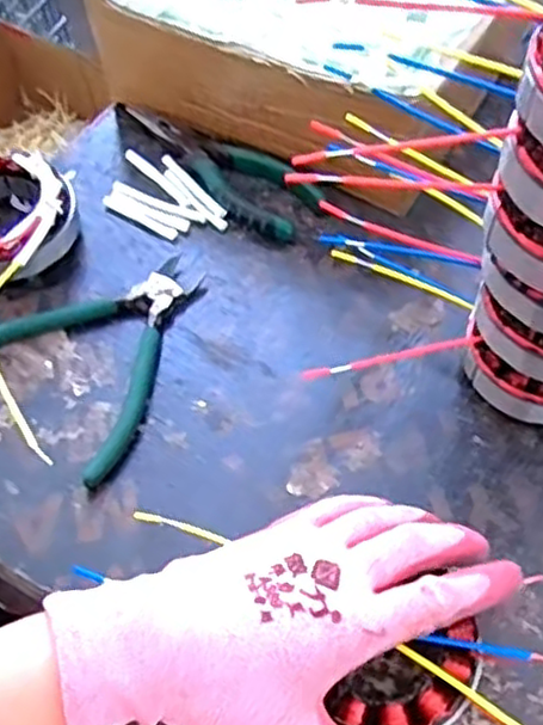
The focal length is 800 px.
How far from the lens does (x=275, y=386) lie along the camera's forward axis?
452 millimetres

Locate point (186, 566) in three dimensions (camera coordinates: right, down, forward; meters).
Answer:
(-0.033, 0.080, 0.308)

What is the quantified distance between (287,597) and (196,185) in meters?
0.316

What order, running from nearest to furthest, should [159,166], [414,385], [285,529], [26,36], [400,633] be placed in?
[400,633], [285,529], [414,385], [159,166], [26,36]

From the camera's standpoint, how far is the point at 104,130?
57.6cm

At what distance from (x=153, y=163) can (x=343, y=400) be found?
0.726 feet

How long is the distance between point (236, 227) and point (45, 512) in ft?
0.710

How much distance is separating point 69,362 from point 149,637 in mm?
219

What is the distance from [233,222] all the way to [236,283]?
4.9 centimetres

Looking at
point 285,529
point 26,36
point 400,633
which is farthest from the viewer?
point 26,36

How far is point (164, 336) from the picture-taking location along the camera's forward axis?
466mm

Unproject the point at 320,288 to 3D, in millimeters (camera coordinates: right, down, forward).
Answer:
(30, -44, 490)

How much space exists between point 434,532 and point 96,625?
5.67 inches

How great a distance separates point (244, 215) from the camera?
51.6cm

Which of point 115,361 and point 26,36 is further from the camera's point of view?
point 26,36

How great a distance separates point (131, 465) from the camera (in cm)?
42.1

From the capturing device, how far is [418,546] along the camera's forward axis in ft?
1.059

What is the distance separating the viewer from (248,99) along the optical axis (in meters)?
0.506

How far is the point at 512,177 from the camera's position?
33.6 centimetres

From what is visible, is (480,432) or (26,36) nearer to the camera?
(480,432)

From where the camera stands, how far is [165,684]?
0.269 m

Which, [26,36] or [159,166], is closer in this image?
[159,166]

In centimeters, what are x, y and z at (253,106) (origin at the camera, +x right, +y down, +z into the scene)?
(-1.0, -15.6, 50.7)
